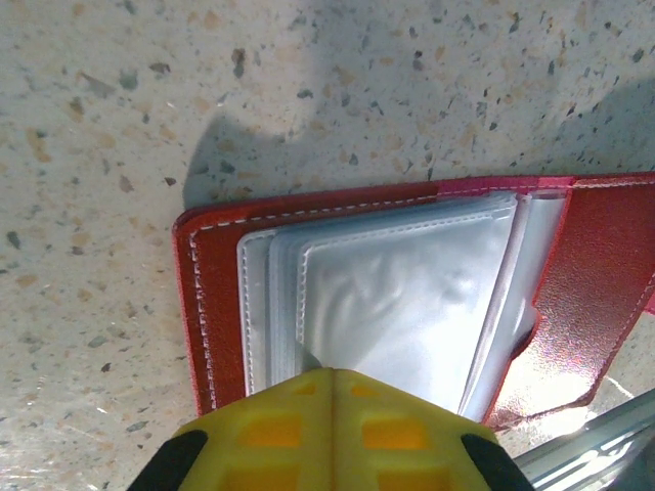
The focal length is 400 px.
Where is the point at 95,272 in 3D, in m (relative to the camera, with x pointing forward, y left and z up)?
(0.071, 0.042, -0.005)

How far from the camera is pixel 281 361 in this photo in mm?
86

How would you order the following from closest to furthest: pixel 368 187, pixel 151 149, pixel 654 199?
pixel 151 149 < pixel 368 187 < pixel 654 199

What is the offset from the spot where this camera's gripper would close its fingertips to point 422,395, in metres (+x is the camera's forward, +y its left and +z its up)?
(0.017, -0.025, -0.007)

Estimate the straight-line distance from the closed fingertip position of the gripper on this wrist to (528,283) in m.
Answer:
0.07

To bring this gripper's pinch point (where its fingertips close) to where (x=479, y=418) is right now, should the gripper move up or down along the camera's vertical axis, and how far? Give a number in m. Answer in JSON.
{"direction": "down", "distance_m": 0.030}

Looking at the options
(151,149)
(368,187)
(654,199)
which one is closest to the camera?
(151,149)

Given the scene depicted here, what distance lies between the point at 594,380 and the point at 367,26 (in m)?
0.17

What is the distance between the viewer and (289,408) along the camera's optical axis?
0.07 metres

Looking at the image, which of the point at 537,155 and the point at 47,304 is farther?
the point at 537,155

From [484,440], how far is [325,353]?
0.120 ft

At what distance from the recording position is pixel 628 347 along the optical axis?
0.20 m

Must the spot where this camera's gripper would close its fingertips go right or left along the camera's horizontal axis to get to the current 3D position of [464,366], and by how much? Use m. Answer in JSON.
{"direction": "right", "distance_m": 0.037}

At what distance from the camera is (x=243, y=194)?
0.249 feet

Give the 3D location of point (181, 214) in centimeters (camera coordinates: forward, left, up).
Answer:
(7.2, 2.6, 0.6)

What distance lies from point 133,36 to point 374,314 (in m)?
0.07

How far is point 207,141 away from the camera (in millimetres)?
69

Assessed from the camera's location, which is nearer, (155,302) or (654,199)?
(155,302)

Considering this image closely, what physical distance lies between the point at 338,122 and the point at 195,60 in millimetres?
28

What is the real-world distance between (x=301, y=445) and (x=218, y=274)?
3.3 centimetres

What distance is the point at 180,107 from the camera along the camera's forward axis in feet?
0.21

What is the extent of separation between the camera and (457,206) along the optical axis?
0.293ft

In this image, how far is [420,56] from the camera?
77 mm

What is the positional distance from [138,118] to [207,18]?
0.73 inches

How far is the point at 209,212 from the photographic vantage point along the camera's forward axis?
0.07m

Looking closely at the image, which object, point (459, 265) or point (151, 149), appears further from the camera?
point (459, 265)

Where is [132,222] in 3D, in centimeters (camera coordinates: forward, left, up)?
(7.0, 3.4, 0.4)
